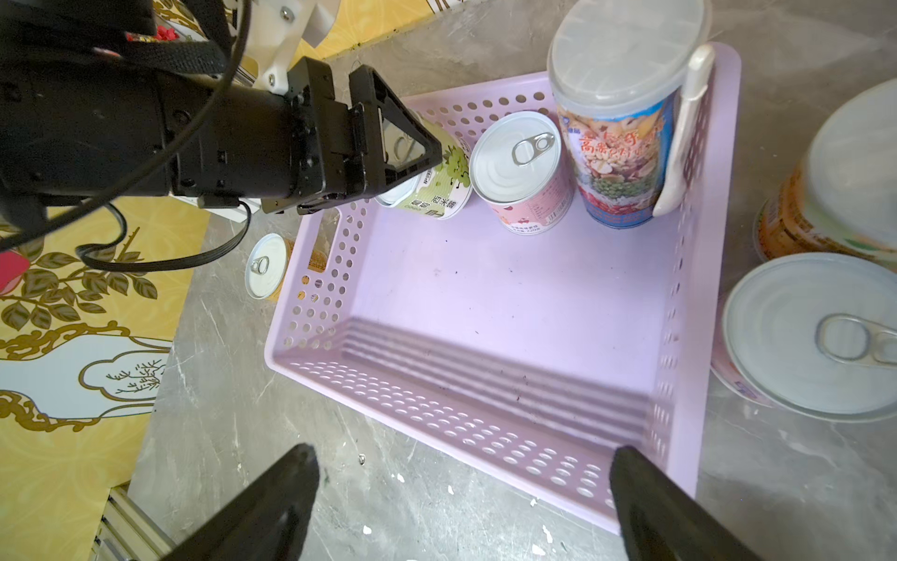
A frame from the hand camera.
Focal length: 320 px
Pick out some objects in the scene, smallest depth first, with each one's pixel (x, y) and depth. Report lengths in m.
tall can with lid: [616, 68]; 0.142 m
pink tin can: [516, 167]; 0.249 m
purple plastic basket: [527, 362]; 0.271 m
tall can with lid: [440, 192]; 0.274 m
tall can with lid: [266, 264]; 0.371 m

